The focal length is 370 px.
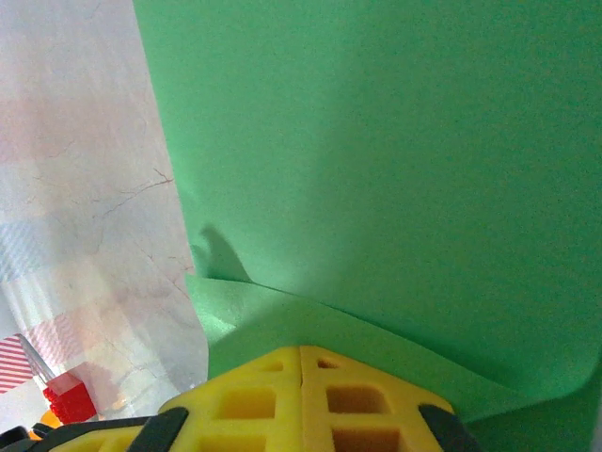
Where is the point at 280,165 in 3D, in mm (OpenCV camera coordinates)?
(-3, -13, 78)

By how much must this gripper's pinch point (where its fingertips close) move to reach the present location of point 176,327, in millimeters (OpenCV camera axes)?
(-48, 3, 49)

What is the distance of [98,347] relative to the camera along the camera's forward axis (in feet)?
0.782

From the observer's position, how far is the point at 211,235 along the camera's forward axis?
0.105 meters

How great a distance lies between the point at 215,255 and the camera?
0.107 m

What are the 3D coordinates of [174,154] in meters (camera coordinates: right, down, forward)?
(-0.035, -0.020, 0.104)

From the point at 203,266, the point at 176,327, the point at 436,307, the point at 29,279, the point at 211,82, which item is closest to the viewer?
the point at 436,307

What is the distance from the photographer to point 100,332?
8.83 inches

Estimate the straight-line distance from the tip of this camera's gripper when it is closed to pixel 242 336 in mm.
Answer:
23

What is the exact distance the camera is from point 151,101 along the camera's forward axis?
103mm

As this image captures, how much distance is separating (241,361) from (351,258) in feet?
0.195

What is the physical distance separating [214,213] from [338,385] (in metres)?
0.054

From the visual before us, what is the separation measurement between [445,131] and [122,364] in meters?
0.221

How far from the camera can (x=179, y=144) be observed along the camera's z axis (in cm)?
10.1

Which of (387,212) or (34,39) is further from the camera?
(34,39)

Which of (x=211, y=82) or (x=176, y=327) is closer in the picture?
(x=211, y=82)

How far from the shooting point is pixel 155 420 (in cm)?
6.0

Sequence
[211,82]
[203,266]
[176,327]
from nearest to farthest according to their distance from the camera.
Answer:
1. [211,82]
2. [203,266]
3. [176,327]

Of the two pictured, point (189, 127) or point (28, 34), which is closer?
point (189, 127)

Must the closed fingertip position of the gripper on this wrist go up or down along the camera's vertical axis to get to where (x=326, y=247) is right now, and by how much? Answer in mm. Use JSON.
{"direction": "up", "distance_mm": 31}

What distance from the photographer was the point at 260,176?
8.3 centimetres

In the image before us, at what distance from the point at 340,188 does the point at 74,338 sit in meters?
0.290

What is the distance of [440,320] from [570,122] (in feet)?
0.118

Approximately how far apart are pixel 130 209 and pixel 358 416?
111 millimetres

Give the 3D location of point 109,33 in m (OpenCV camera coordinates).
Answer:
(-0.055, -0.057, 0.107)

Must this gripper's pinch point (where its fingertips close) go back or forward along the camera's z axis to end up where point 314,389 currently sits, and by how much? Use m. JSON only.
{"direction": "back", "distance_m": 0.024}

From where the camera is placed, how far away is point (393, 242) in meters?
0.066
